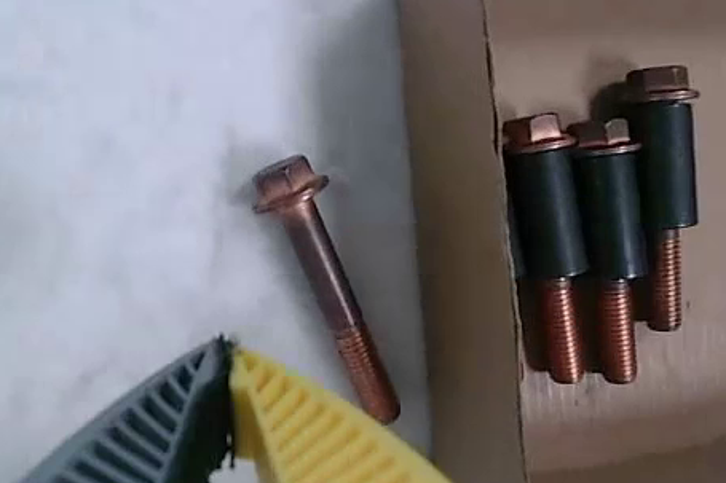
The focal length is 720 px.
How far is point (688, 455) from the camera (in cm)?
21.6
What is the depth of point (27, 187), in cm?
19.3
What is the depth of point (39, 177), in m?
0.194
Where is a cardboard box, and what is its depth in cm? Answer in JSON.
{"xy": [643, 482], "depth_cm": 20.1}
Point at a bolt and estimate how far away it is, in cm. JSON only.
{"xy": [540, 179], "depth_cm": 19.9}
